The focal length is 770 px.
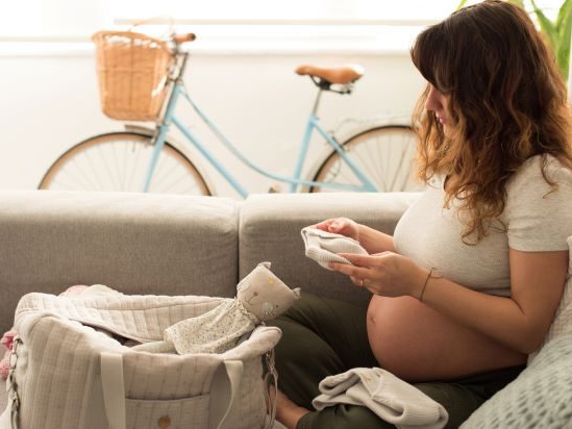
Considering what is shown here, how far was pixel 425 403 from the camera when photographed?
115cm

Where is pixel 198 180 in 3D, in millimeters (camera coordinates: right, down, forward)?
(-318, -123, 2781)

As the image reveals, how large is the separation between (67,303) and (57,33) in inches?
79.2

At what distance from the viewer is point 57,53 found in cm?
308

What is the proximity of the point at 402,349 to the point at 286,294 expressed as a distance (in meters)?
0.22

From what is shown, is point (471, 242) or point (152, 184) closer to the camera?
point (471, 242)

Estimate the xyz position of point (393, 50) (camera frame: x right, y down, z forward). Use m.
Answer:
(0.43, -0.65, 3.05)

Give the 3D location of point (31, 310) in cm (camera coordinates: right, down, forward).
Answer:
(-42, 16, 125)

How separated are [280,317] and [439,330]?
332mm

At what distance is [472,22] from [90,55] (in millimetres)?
2200

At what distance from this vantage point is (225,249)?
1674mm

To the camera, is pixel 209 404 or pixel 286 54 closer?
pixel 209 404

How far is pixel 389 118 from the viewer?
9.60 feet

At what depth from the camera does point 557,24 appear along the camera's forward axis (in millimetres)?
2607

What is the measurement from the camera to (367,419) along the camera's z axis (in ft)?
3.82

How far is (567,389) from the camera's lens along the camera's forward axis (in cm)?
90

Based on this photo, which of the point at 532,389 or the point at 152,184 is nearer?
the point at 532,389

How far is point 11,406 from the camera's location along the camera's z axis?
1.16 m

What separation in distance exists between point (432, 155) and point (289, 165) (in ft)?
5.80

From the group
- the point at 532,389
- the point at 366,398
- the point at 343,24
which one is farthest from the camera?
the point at 343,24

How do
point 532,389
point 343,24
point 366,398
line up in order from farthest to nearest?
point 343,24, point 366,398, point 532,389

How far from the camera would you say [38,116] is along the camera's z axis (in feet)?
10.3

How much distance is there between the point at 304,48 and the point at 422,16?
50cm
